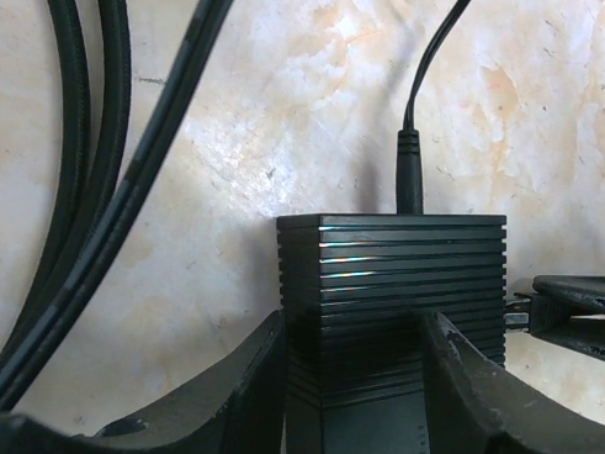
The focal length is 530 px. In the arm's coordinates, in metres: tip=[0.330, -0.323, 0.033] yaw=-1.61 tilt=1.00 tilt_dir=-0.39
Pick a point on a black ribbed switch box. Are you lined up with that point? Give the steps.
Black ribbed switch box: pixel (376, 269)
Going straight down, the gripper lands at: (357, 327)
Gap right in the image: about 0.000 m
Gap up in the image: about 0.016 m
Image right, in the arm's axes = (cos(yaw), sin(yaw)) = (cos(-1.61), sin(-1.61)) = (-0.039, -0.999)
Image up, in the arm's axes = (-sin(yaw), cos(yaw)) = (0.999, -0.039)
Move = gap right * image right + gap up * image up = 0.000 * (-0.039, -0.999) + 0.016 * (0.999, -0.039) = (0.016, -0.001) m
New position = tip + move = (0.330, -0.323) + (0.016, -0.001) = (0.346, -0.324) m
Distance to move = sqrt(0.016^2 + (-0.001)^2) = 0.016 m
Lined up (within 0.02 m)? 0.016 < 0.02, so yes
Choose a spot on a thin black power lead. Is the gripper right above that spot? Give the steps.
Thin black power lead: pixel (408, 141)
Going straight down, the gripper lands at: (357, 327)
Gap right in the image: about 0.020 m
Gap up in the image: about 0.056 m
Image right, in the arm's axes = (cos(yaw), sin(yaw)) = (cos(-1.61), sin(-1.61)) = (-0.039, -0.999)
Image up, in the arm's axes = (-sin(yaw), cos(yaw)) = (0.999, -0.039)
Move = gap right * image right + gap up * image up = 0.020 * (-0.039, -0.999) + 0.056 * (0.999, -0.039) = (0.055, -0.022) m
New position = tip + move = (0.330, -0.323) + (0.055, -0.022) = (0.385, -0.345) m
Distance to move = sqrt(0.055^2 + (-0.022)^2) = 0.059 m
Lined up (within 0.02 m)? 0.059 >= 0.02, so no
